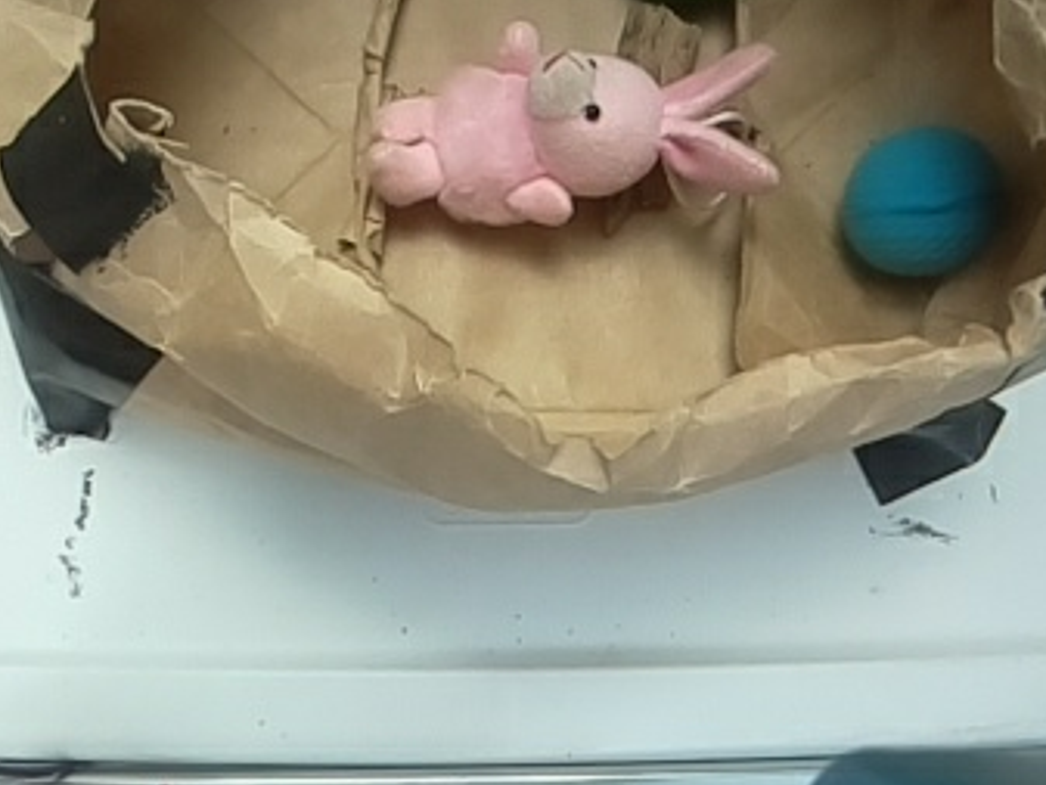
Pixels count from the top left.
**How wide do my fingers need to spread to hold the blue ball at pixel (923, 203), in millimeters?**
40 millimeters

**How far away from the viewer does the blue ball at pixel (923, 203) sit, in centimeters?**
26.8 centimeters

